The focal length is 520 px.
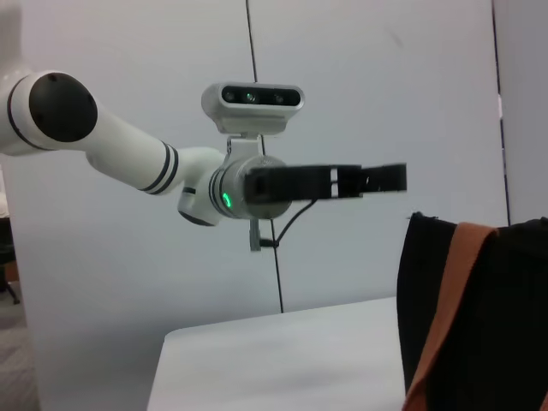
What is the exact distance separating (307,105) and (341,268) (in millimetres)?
276

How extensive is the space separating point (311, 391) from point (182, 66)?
20.10 inches

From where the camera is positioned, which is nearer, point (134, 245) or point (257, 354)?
point (257, 354)

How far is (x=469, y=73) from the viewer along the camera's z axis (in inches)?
34.00

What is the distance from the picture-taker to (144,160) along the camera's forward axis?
530 mm

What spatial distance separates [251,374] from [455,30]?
0.62 metres

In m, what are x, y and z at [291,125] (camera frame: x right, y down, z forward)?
(0.019, -0.131, 0.834)

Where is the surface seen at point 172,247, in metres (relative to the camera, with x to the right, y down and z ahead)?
(-0.173, 0.065, 0.837)

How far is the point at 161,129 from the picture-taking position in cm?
81.2

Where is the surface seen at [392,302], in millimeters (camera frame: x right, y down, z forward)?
(189, 161, 872)

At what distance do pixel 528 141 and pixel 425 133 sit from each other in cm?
16.2

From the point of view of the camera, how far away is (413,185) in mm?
874

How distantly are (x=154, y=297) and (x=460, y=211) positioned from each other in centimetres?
53.2

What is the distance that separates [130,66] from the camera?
795 millimetres

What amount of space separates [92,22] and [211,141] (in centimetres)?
24.5

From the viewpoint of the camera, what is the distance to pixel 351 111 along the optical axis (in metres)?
0.84

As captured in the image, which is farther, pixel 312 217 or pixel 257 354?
pixel 312 217

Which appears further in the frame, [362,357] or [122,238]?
[122,238]

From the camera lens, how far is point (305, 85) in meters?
0.83

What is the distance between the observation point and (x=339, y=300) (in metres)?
0.88

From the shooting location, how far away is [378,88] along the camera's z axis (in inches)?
33.33
